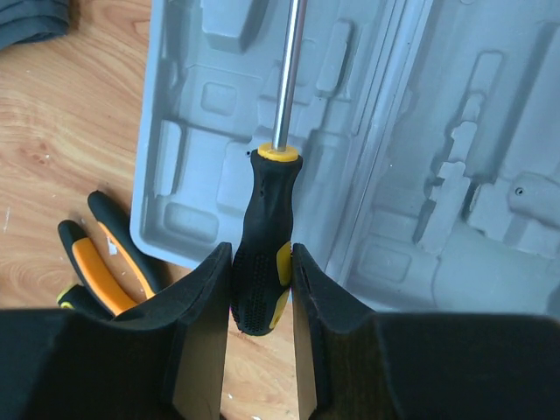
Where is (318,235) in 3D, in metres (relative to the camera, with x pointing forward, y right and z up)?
(0.195, 0.023, -0.016)

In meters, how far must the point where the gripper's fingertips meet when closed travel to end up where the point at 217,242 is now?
0.071

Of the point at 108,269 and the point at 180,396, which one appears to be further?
the point at 108,269

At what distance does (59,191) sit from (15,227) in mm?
57

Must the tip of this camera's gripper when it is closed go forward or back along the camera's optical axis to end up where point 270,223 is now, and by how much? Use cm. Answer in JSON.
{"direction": "back", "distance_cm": 2.7}

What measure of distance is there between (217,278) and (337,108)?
0.115m

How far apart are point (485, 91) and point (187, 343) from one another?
17.9cm

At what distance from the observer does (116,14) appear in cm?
20.2

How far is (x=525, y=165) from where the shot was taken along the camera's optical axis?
0.163m

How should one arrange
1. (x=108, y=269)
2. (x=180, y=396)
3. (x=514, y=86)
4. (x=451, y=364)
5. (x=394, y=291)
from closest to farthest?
(x=451, y=364), (x=180, y=396), (x=514, y=86), (x=394, y=291), (x=108, y=269)

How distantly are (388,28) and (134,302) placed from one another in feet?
0.777

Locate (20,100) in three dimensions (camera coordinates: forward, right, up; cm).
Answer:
(23.2, -17.7, 7.4)

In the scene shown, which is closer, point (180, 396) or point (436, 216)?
point (180, 396)

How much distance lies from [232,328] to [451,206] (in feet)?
0.527

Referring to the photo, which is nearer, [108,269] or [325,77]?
[325,77]

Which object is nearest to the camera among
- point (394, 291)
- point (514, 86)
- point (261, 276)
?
point (261, 276)

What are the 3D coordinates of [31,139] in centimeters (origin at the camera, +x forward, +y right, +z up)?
(23.8, -17.4, 4.8)

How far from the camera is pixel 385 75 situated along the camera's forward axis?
16.5 cm

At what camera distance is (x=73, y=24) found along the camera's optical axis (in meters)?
0.210

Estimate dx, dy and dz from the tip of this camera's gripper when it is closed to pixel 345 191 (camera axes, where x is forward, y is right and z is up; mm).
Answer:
(36, 43, 29)

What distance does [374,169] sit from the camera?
0.565 ft

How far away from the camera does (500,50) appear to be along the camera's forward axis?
0.163 m

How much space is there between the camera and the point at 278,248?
12.5cm

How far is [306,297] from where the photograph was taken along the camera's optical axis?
88 mm

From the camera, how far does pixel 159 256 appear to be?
20.7 cm

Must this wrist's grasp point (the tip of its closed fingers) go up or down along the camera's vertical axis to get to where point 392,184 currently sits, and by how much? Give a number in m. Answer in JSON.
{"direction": "up", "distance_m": 0.032}

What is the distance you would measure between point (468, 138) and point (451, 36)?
5.2 centimetres
